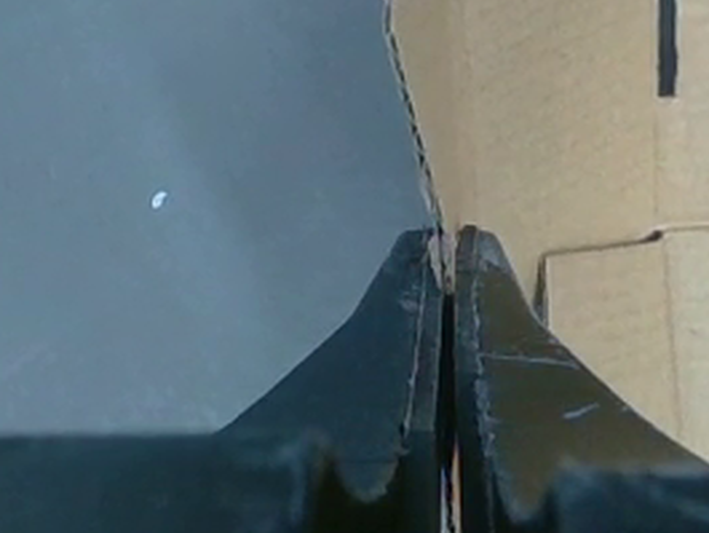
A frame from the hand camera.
If you stretched a string from the spot at pixel (x=349, y=199) straight to the spot at pixel (x=94, y=245), how long would it be?
Answer: 5.7 cm
Along the viewing direction, how far away is the spot at pixel (x=349, y=199)?
Answer: 22.8 cm
Checking: how far is the spot at pixel (x=635, y=62) from the spot at pixel (x=675, y=427)?
Answer: 7.2 cm
